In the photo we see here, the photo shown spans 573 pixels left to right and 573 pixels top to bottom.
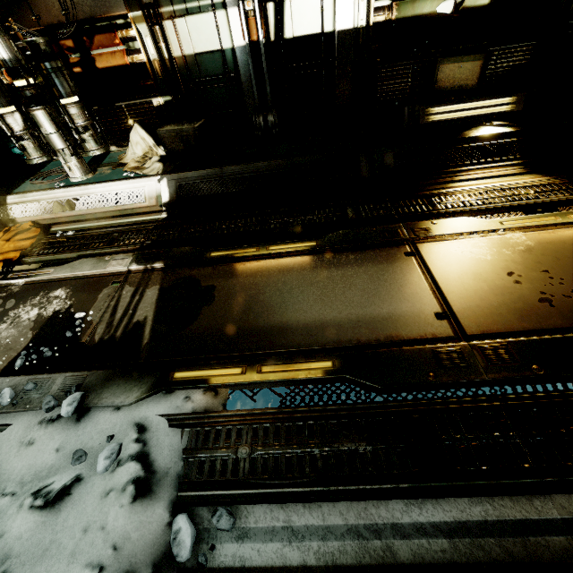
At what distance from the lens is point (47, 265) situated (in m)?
4.23

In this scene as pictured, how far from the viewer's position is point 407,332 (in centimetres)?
256

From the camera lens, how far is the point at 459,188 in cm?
423

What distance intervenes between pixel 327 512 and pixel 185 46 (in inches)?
272

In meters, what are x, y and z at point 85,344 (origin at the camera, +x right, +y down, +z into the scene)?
(-2.06, 0.59, 2.93)

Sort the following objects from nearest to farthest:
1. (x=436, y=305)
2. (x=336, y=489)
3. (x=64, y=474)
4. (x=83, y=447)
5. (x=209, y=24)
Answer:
(x=336, y=489)
(x=64, y=474)
(x=83, y=447)
(x=436, y=305)
(x=209, y=24)

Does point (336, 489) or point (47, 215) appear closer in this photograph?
point (336, 489)

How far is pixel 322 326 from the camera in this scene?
8.93 feet

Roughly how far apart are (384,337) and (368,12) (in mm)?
5566

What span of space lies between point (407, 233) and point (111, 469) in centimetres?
364

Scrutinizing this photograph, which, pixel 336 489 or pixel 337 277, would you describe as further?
pixel 337 277

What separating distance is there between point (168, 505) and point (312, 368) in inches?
51.7

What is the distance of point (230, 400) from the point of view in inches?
184

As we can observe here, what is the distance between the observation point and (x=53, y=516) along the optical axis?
1686 mm

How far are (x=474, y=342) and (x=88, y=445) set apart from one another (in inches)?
122

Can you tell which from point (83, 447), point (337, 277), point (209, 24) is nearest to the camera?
point (83, 447)

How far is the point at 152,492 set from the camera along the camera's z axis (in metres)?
1.80

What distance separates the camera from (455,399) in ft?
6.76

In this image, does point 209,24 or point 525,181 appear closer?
point 525,181

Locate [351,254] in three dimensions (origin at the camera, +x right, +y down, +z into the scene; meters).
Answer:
(0.78, -0.38, 3.44)

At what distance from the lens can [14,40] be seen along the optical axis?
160 inches

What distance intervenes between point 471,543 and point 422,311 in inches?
65.5

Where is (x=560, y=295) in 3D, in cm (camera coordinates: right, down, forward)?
(253, 8, 264)
